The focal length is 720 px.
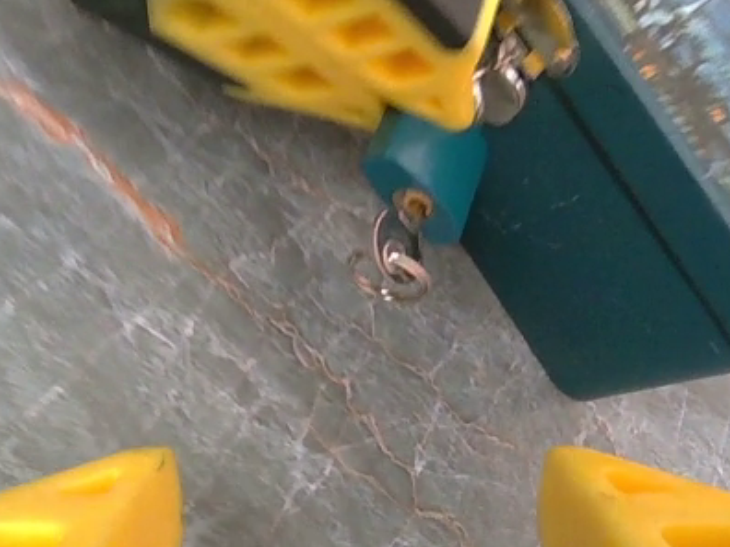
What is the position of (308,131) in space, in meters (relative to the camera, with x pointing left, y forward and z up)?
(0.015, 0.185, 0.037)

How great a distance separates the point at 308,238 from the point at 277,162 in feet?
0.068

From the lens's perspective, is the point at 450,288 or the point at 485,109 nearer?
the point at 485,109

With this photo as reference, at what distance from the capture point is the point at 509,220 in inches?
6.84

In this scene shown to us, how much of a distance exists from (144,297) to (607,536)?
111 mm

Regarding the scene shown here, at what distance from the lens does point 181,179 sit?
0.167 m

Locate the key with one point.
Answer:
[399,251]

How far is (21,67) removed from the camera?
6.23 inches

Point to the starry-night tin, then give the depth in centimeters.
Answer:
[721,126], 13.7 centimeters

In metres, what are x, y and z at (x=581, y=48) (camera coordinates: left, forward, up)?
(-0.041, 0.133, 0.043)

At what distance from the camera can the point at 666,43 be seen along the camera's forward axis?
13.7cm

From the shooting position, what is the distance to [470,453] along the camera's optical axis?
7.05 inches

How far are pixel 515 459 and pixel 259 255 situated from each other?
0.268ft

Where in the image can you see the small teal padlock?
(426, 170)

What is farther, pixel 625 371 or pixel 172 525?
pixel 625 371

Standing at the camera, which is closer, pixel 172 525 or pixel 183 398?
pixel 172 525

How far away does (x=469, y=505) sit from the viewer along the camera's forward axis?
175 millimetres

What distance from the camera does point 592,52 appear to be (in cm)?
13.2

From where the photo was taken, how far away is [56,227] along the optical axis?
152mm

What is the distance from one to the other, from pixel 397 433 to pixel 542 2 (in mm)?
101
